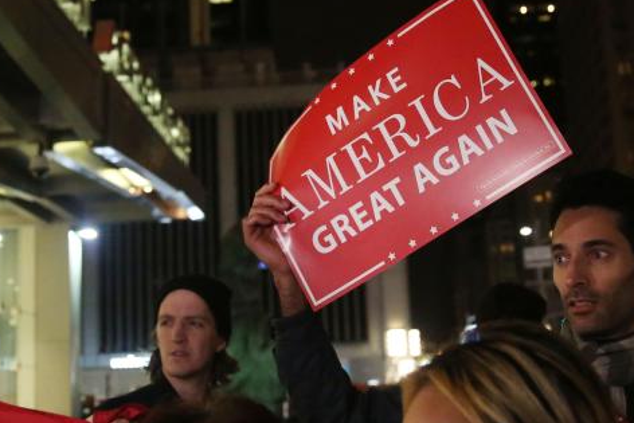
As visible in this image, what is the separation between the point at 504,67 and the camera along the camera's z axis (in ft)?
9.03

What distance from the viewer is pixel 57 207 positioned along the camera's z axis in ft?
65.2

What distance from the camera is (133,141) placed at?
54.1 feet

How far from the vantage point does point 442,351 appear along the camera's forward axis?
1813 mm

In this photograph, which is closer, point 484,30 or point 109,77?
point 484,30

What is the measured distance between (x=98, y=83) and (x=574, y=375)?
13.9m

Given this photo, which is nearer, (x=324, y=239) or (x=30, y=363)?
(x=324, y=239)

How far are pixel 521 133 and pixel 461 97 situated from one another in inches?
9.4

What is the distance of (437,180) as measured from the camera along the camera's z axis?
273 centimetres

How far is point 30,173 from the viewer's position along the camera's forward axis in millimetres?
18198

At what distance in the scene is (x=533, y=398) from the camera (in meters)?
1.56

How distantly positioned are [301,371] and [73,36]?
11494 millimetres

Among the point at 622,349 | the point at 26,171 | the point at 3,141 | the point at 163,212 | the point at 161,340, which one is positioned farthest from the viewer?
the point at 163,212

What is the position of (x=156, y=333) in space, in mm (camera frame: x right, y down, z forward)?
(-752, 573, 3912)

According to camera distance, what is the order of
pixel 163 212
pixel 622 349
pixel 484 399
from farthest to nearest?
pixel 163 212 → pixel 622 349 → pixel 484 399

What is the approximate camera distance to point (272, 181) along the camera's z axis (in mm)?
3018

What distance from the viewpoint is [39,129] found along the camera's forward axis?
46.6 feet

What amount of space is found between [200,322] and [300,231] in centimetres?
110

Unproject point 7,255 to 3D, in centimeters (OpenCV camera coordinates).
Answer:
(-849, 123, 2303)

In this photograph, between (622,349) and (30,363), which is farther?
(30,363)

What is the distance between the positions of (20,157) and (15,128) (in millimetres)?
3612

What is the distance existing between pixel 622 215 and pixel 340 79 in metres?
1.04

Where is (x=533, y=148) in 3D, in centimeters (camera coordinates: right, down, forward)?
(66, -19, 264)
